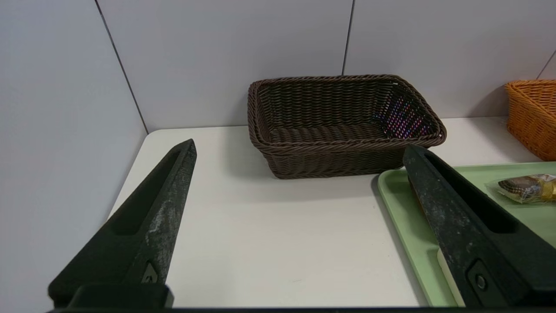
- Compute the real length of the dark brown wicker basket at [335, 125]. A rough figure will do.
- Roughly 0.30 m at its longest.
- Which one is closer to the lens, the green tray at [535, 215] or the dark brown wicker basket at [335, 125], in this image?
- The green tray is nearer the lens.
